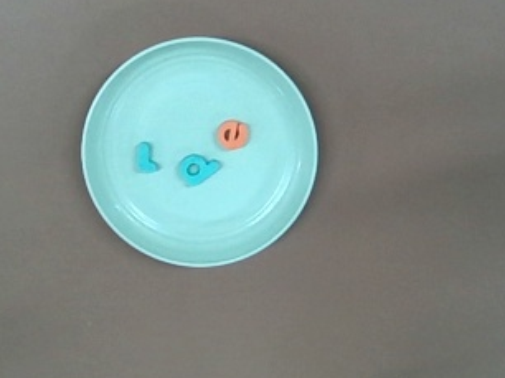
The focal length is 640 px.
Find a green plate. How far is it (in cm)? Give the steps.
Location: (122, 213)
Endpoints: (81, 151), (317, 151)
Apparent size = 317 − 81 = 236 px
True size ≈ 20.0 cm
Depth = focal length × true size / apparent size = 640 × 20.0 / 236 = 54.2 cm
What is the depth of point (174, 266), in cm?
59.0
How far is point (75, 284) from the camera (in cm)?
59.1
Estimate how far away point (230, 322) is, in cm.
60.4
